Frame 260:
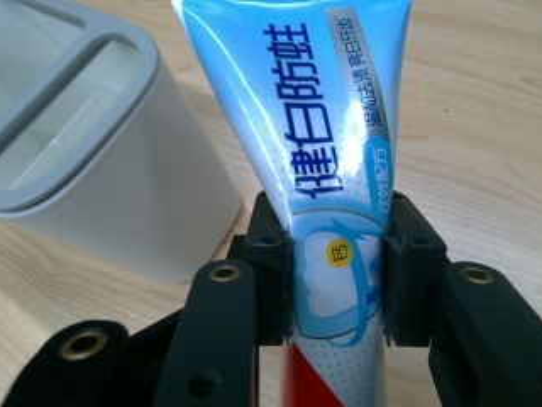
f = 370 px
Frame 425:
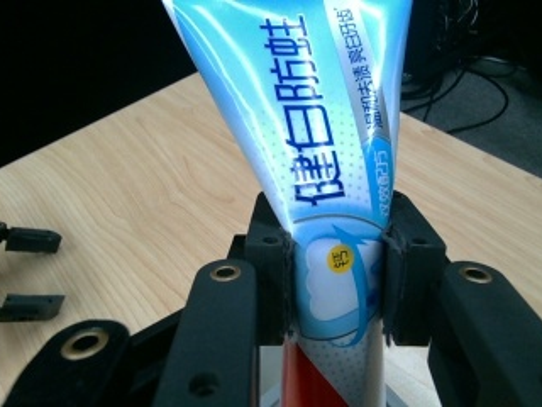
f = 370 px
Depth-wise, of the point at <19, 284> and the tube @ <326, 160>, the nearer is the tube @ <326, 160>.
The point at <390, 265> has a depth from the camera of 82 mm.
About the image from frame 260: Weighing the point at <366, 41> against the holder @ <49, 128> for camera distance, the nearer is the point at <366, 41>.
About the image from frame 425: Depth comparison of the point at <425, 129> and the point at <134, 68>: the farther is the point at <134, 68>.
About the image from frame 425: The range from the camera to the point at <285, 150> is 84 mm.
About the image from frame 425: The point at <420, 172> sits 374 mm from the camera.
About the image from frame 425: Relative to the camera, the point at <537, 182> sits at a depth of 346 mm.
